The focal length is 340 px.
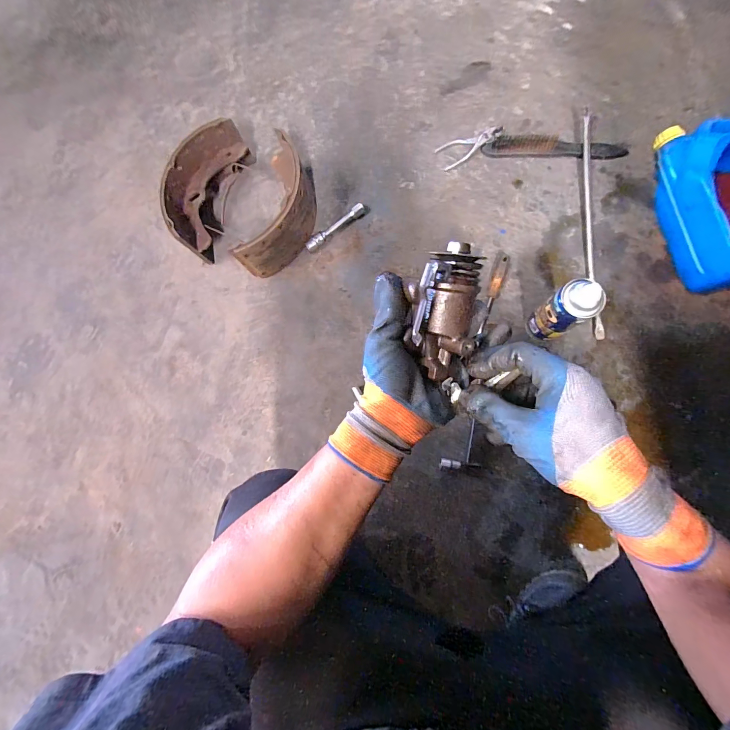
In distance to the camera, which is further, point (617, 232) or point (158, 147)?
point (158, 147)

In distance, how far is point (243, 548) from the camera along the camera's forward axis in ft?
0.883

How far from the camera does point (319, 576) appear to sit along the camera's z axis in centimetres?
27.5

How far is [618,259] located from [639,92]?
376 mm

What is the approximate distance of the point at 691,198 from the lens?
58.1cm

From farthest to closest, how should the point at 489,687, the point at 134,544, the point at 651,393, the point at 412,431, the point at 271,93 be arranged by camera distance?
1. the point at 271,93
2. the point at 134,544
3. the point at 651,393
4. the point at 489,687
5. the point at 412,431

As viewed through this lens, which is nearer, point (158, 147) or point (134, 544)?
point (134, 544)

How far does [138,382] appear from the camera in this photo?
74.1 centimetres

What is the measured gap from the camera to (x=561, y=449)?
0.236 m

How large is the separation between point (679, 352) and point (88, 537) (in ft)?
4.086

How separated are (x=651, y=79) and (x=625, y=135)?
0.126 metres

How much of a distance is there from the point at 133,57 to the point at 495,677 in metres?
1.568

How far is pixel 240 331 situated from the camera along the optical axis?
71.8 cm

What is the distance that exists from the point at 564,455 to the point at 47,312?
1.067 meters

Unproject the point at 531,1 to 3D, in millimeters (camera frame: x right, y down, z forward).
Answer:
(383, -834, 769)

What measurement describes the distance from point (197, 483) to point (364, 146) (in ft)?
2.667

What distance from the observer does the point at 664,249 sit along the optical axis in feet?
2.101

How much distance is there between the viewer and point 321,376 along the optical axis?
69.8cm

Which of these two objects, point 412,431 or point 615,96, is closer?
point 412,431

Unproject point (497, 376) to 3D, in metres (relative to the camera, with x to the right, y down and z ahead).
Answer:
(0.119, 0.011, 0.299)

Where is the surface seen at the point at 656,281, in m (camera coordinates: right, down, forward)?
(0.554, -0.158, 0.637)

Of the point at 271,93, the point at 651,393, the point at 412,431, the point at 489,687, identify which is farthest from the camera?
the point at 271,93

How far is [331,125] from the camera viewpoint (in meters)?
0.774
